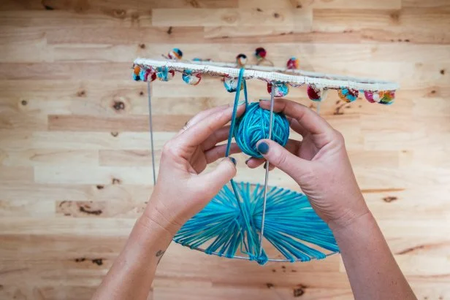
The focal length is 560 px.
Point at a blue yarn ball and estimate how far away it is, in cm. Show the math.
Location: (259, 129)
Opposite edges: (234, 136), (288, 121)
Span in pixels = √((288 − 234)² + (136 − 121)²) = 56 px
Real span ≈ 6.5 cm
Depth = focal length × real span ÷ span in pixels = 560 × 6.5 ÷ 56 = 65.0 cm
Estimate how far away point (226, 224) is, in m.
0.80
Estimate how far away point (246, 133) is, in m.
0.66
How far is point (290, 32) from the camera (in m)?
0.98
